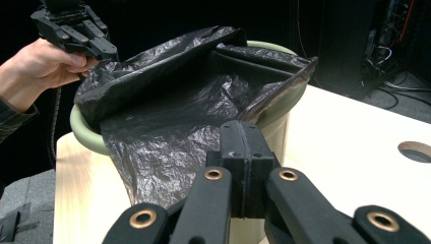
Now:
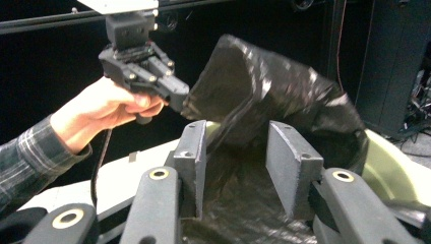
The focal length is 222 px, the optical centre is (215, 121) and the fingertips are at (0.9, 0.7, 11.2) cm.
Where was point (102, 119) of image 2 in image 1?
[43, 78]
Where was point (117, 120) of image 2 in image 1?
[60, 80]
